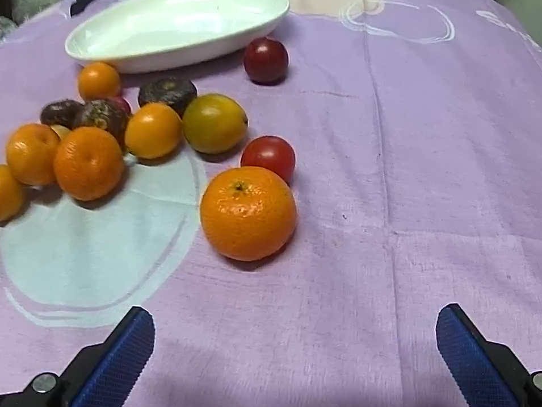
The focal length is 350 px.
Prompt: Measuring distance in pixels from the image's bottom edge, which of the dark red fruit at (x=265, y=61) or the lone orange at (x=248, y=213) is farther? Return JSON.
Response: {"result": "the dark red fruit"}

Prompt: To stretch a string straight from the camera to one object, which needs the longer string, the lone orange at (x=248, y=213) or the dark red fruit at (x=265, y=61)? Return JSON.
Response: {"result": "the dark red fruit"}

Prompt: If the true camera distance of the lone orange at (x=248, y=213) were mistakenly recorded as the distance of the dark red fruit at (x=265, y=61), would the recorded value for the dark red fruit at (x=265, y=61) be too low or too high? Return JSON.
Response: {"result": "too low"}

